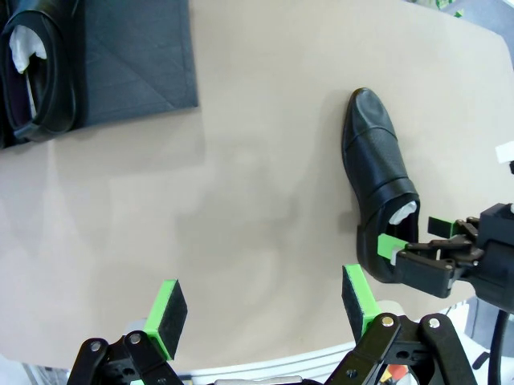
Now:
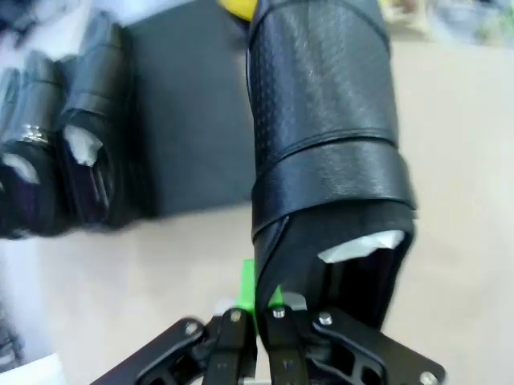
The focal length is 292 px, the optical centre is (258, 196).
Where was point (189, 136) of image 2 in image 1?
[128, 47]
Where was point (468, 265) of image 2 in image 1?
hidden
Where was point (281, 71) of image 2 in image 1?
moved
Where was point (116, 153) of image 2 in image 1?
[60, 55]
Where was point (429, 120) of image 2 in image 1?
[352, 56]
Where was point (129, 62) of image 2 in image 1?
out of view
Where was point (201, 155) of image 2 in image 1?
[138, 64]
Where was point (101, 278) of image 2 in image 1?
[26, 207]
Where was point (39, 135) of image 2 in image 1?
out of view
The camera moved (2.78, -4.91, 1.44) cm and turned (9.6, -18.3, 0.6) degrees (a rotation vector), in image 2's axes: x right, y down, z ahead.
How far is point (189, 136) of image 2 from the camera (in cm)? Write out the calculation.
In image 1: (128, 47)
Lens distortion: too large to triangulate
Depth ≈ 32.0 cm
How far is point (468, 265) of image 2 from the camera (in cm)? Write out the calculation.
In image 1: hidden, so can't triangulate
Depth ≈ 32.4 cm
